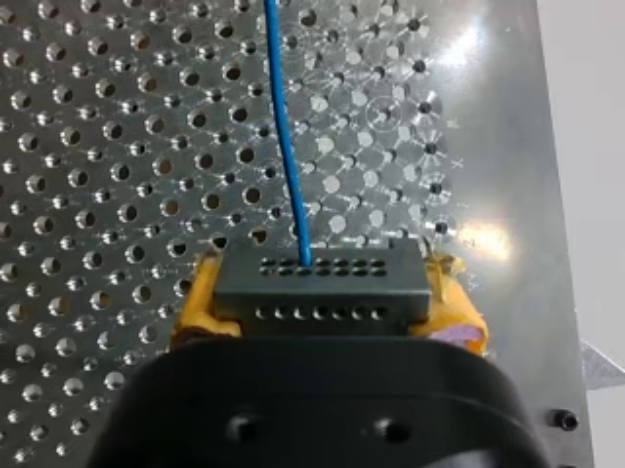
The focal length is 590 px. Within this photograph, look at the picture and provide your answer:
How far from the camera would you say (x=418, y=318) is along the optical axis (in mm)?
117

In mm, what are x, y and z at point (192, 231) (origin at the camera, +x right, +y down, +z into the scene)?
(-62, -1, 305)

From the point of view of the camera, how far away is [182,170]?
0.986 feet

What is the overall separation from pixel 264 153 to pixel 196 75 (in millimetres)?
51

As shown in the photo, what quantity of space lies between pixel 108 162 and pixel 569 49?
249mm

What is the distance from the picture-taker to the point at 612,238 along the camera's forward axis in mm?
324

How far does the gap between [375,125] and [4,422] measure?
0.776 feet

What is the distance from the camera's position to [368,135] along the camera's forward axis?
11.91 inches

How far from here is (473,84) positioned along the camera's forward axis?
0.30 meters

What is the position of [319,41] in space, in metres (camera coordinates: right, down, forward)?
(0.004, -0.096, 0.298)

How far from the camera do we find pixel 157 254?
304mm

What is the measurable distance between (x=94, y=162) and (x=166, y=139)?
0.04 meters

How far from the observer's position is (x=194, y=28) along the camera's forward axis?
295mm

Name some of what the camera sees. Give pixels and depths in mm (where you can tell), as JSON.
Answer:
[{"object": "dark grey connector", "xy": [319, 281], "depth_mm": 118}, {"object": "blue cable", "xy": [286, 125]}]

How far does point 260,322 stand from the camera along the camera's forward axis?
0.12 metres
